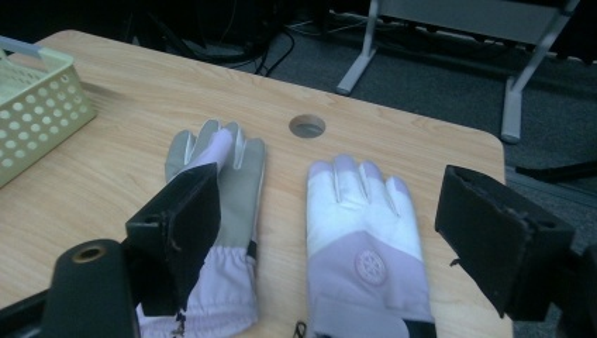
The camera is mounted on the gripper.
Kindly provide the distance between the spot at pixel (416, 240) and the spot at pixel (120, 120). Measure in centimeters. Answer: 40.4
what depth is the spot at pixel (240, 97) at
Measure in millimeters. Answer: 460
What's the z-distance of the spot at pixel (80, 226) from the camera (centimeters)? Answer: 31.3
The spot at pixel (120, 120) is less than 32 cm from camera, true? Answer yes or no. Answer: no
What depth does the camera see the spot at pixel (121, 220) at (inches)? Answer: 12.6
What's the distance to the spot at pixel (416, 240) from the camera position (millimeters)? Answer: 276
